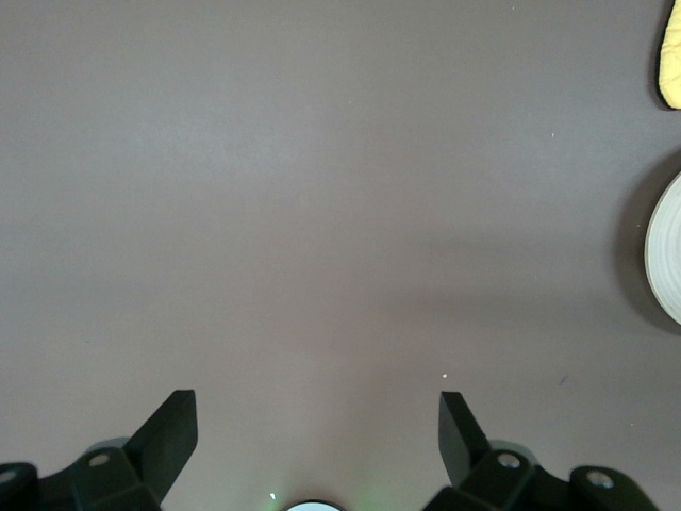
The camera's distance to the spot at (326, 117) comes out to 58.9 centimetres.
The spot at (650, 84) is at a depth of 56.9 centimetres.
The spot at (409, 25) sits 56.4 centimetres from the camera.
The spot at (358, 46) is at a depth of 57.1 centimetres.
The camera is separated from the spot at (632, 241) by 60.9 centimetres.
